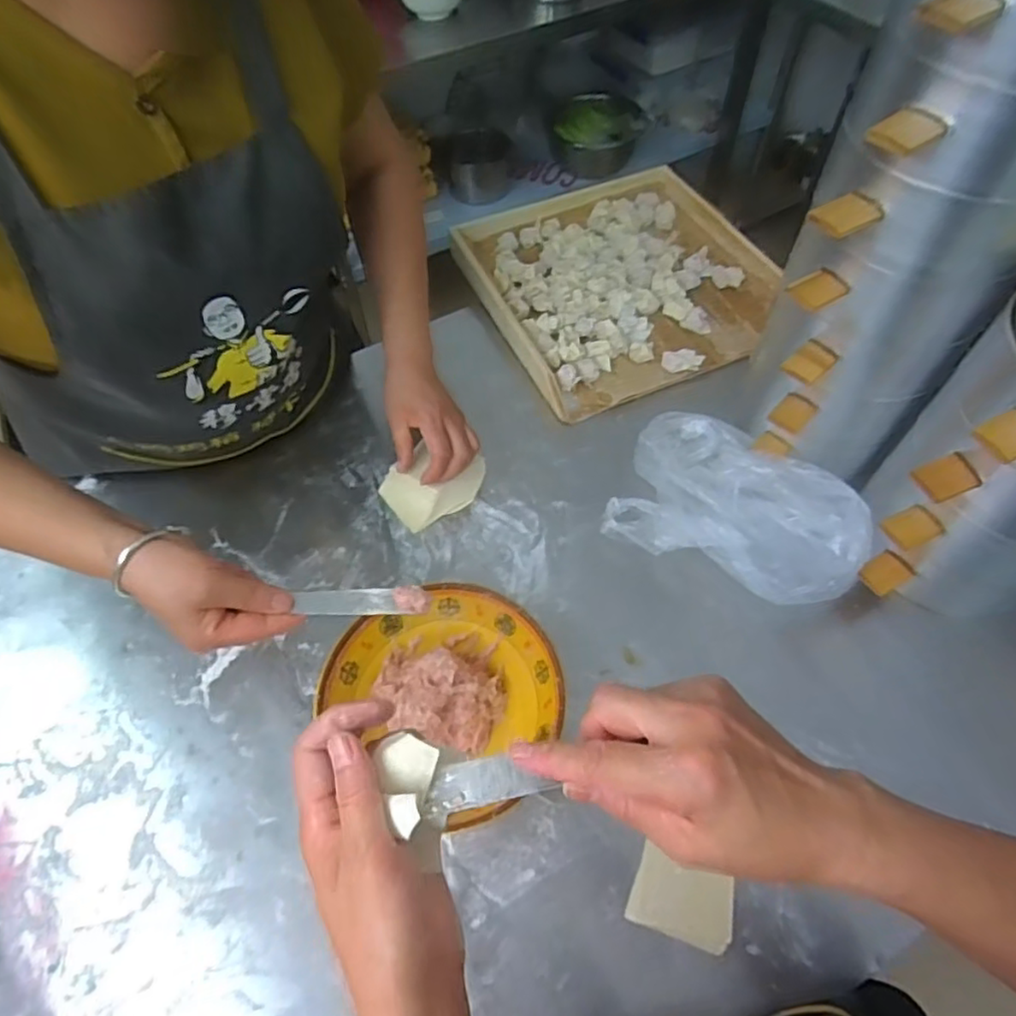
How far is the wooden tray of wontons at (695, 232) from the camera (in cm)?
91.6
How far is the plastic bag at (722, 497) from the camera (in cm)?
67.0
